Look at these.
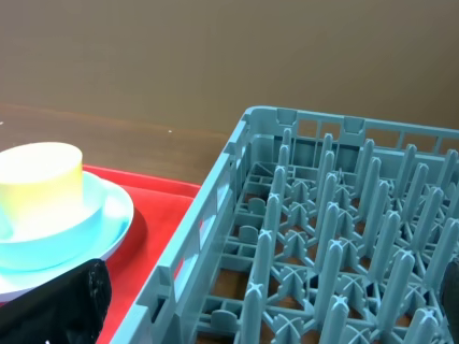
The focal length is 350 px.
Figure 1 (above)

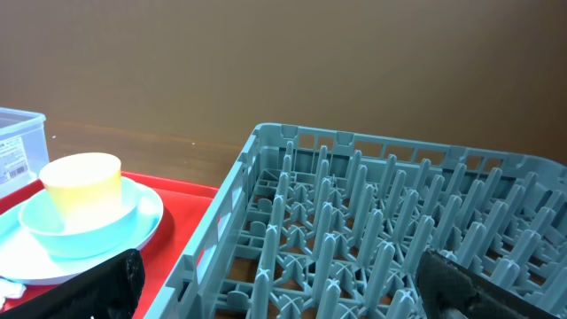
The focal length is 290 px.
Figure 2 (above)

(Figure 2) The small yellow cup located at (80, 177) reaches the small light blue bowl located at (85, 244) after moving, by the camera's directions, 15 millimeters right, 68 millimeters down and 13 millimeters back.
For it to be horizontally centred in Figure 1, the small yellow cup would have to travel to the right.
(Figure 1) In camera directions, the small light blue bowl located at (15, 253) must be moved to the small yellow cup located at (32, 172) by 0 millimeters right, 66 millimeters up and 21 millimeters forward.
